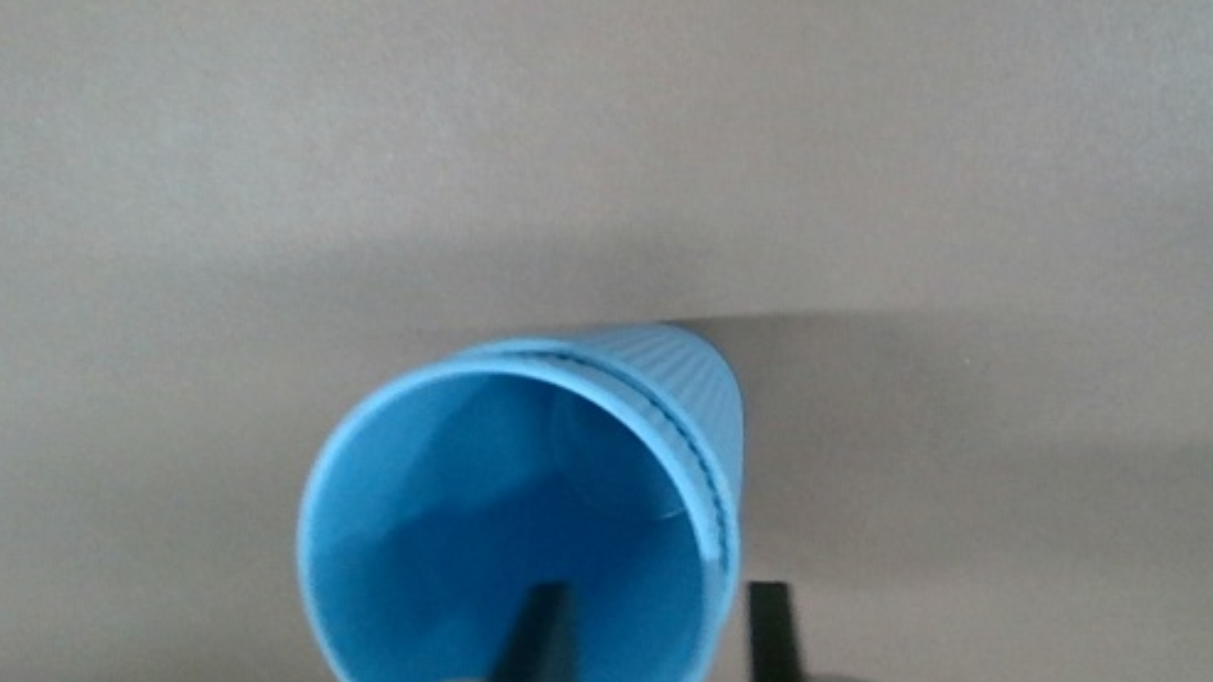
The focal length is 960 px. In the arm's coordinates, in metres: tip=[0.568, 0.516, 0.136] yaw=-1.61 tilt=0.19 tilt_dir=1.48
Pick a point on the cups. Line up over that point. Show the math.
Cups: pixel (503, 496)
Spot straight below the gripper: (763, 436)
Offset right in the image ≈ -0.062 m
Offset up in the image ≈ -0.004 m
Image right, in the arm's axes = (cos(yaw), sin(yaw)) = (cos(-1.61), sin(-1.61)) = (-0.039, -0.999)
Image up, in the arm's axes = (-sin(yaw), cos(yaw)) = (0.999, -0.039)
Move = offset right · image right + offset up · image up = -0.062 · (-0.039, -0.999) + (-0.004) · (0.999, -0.039) = (-0.002, 0.062) m
Target = tip + move = (0.568, 0.516) + (-0.002, 0.062) = (0.566, 0.578) m
Length of the move = √((-0.002)² + 0.062²) = 0.062 m
Already lined up (within 0.02 m)? 0.062 ≥ 0.02, so no
